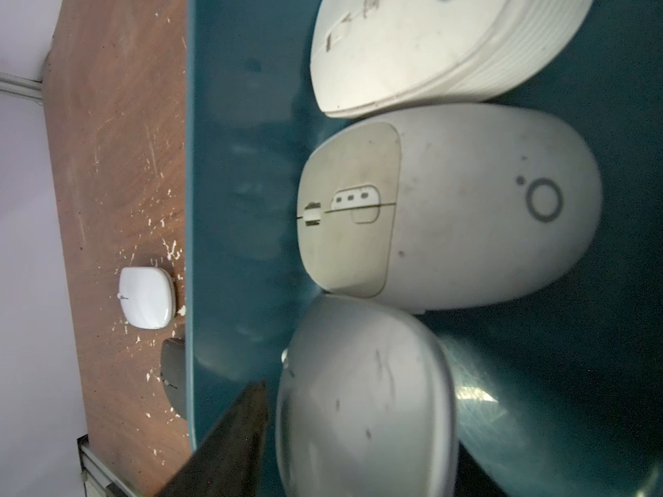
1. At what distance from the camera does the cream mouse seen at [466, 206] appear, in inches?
~2.9in
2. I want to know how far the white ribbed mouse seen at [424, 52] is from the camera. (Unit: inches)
~3.3in
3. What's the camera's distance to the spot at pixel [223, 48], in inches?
~3.9in
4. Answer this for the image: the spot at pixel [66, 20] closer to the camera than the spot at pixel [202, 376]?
no
